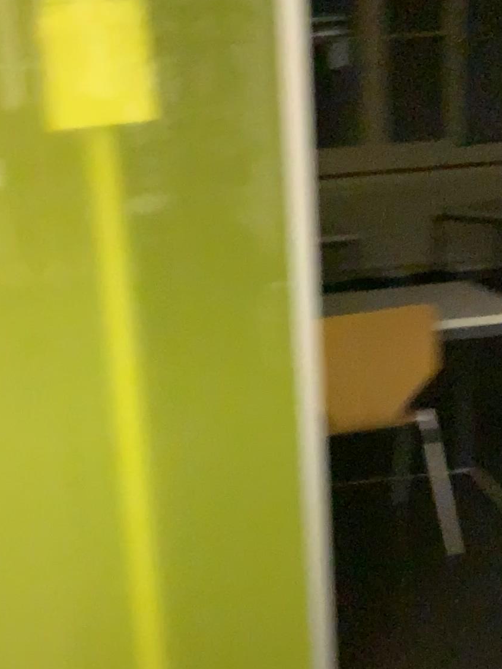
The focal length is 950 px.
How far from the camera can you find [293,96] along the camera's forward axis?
1801mm

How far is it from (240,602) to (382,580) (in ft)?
2.89

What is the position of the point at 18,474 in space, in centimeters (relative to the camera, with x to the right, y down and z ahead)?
(-46, 28, 189)

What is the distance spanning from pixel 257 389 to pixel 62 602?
0.61 meters

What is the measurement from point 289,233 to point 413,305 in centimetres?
101

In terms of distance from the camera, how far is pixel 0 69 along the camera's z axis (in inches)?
68.3

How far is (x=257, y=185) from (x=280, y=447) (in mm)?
529

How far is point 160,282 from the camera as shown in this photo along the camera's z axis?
186 centimetres

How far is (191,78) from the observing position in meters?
1.78

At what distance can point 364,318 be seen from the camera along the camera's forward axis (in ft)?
8.98

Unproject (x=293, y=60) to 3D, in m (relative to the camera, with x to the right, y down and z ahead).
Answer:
(0.08, -0.51, 1.78)

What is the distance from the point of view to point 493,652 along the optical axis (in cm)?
240

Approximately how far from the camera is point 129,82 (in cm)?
177

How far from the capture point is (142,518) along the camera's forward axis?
1.95 meters

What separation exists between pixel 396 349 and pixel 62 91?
1345mm

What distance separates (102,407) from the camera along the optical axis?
74.5 inches

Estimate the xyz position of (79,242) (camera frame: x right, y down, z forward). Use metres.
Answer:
(-0.32, -0.17, 1.82)
